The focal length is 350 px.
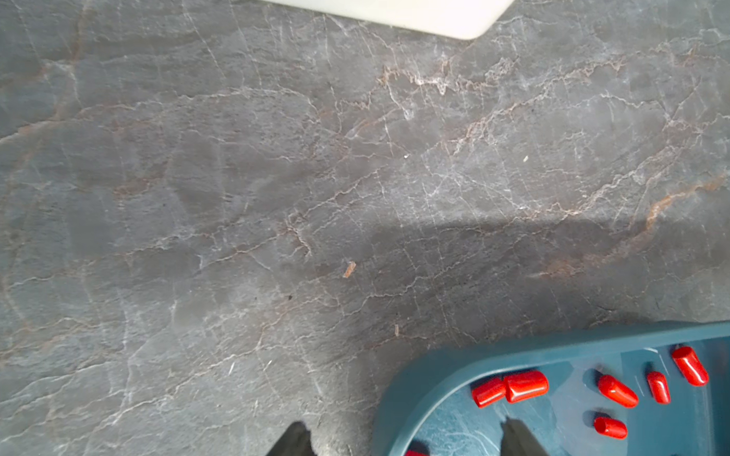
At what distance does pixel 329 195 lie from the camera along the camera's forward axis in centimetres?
18.1

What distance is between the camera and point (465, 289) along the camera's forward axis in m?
0.189

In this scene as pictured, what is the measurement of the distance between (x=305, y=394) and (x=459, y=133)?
0.153m

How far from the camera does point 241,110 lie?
0.178 m

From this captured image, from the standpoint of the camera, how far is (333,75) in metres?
0.186

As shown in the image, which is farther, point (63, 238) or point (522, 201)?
point (522, 201)

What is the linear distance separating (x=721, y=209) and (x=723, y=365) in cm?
10.2

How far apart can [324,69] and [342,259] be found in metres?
0.092

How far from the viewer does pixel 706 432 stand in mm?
200

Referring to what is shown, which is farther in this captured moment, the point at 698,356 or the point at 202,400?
the point at 698,356

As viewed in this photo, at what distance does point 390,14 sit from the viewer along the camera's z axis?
181 mm

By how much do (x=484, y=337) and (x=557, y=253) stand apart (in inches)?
2.62

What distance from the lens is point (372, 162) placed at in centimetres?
18.6

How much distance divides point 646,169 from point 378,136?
0.181 m

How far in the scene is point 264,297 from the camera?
6.78 inches

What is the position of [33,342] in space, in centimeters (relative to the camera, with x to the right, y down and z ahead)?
(-13.6, 4.5, 15.7)

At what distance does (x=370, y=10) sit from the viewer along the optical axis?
0.180 meters

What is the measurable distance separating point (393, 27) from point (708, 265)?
25.5 cm

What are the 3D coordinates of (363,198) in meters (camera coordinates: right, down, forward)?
(0.000, -0.014, 0.184)

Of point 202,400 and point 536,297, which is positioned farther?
point 536,297

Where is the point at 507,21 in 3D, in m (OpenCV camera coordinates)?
(0.085, -0.115, 0.206)
